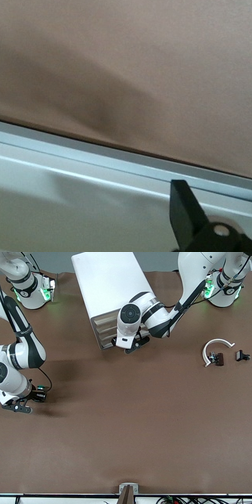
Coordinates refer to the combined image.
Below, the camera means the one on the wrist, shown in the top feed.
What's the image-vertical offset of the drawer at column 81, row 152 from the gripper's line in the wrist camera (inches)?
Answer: up 0.7 inches
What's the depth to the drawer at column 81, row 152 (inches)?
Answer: ~7.2 inches
